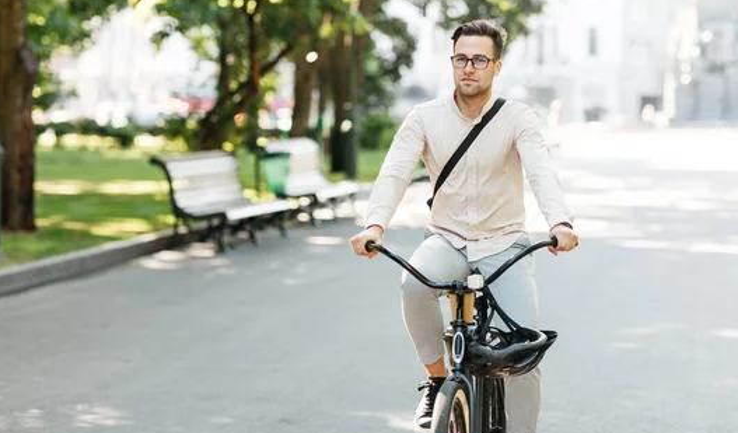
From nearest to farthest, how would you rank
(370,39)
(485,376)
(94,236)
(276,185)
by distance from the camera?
(485,376), (94,236), (276,185), (370,39)

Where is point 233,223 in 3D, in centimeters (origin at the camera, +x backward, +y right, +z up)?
(-1833, -153, -8)

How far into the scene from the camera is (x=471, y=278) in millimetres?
5176

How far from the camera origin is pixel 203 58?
29.7 metres

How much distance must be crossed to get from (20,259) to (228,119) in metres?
9.53

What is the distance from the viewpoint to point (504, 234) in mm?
5566

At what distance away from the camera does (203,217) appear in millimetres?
17174

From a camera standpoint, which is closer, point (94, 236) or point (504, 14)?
point (94, 236)

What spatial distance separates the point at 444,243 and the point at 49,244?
1123cm

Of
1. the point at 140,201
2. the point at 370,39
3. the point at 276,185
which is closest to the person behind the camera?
the point at 276,185

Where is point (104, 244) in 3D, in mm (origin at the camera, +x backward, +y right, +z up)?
(-16198, -2628, -278)

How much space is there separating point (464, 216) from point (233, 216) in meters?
11.9

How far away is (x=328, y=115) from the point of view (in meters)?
63.0

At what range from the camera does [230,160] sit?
18846 mm

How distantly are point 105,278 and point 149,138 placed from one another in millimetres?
52414

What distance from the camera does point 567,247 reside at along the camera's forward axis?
5.15 metres

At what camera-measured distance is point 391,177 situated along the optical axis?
5.48 m

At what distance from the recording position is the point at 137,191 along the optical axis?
91.1ft

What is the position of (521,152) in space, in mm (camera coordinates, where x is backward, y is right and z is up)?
(-5488, 515, 217)

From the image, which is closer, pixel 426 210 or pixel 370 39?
pixel 426 210

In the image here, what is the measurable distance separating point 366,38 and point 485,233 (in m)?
31.4

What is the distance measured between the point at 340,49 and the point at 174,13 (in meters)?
12.1

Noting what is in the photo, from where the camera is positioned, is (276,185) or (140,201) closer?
(276,185)
